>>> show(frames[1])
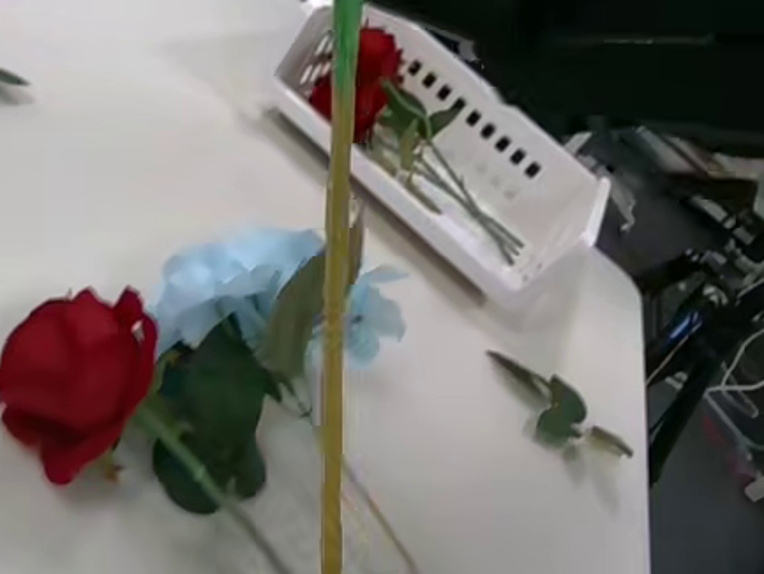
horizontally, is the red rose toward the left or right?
Left.
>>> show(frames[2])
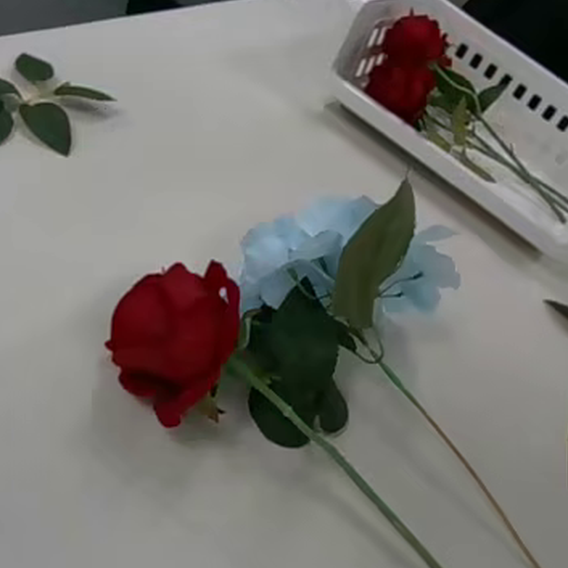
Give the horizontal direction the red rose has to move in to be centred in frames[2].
Right.
